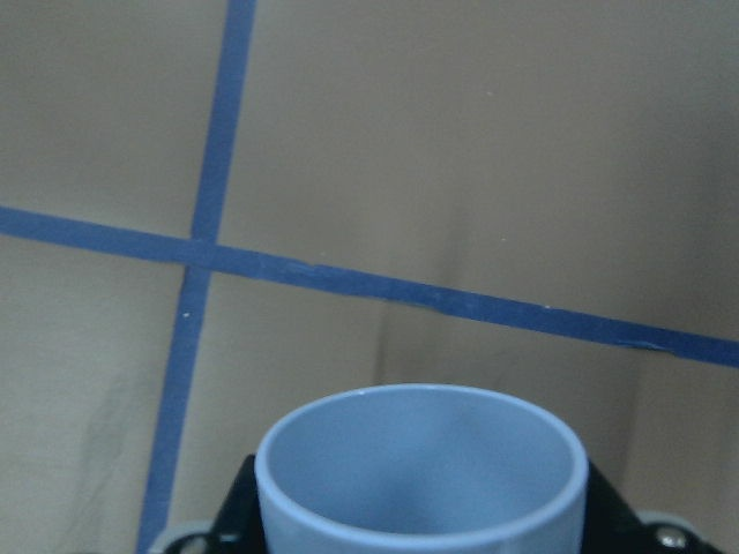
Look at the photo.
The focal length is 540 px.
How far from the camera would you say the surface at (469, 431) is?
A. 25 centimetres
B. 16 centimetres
B
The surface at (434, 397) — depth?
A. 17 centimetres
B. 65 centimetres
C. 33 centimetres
A
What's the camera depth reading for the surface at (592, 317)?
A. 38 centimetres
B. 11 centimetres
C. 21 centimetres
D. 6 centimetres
C
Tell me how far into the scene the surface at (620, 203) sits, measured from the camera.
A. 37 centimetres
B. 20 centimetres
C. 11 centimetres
B
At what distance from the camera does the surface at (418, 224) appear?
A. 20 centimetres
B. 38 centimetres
A
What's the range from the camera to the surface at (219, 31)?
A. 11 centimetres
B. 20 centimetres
B
